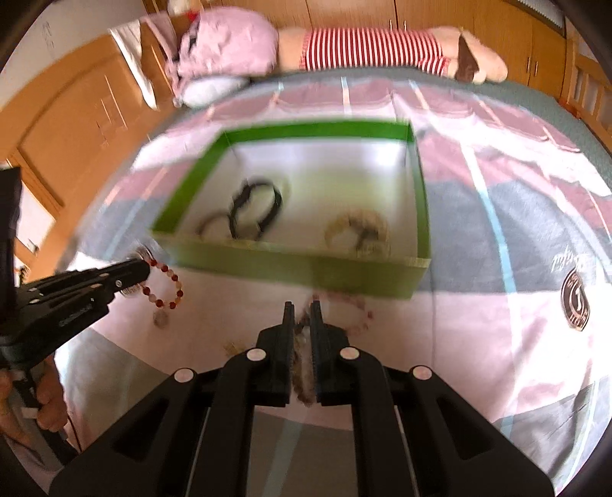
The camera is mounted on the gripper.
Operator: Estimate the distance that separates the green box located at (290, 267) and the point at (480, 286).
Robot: As the crow flies, the green box located at (290, 267) to the point at (480, 286) is 7.6 in.
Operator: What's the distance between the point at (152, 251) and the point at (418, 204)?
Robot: The vector from the point at (152, 251) to the point at (418, 204) has a length of 13.7 in.
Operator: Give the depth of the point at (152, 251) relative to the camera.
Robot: The distance between the lens and the point at (152, 251) is 11.9 in.
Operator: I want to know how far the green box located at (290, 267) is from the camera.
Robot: In camera coordinates, the green box located at (290, 267) has a depth of 7.7 in.
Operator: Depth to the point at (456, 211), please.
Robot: From the lens, the point at (456, 211) is about 9.4 in away.
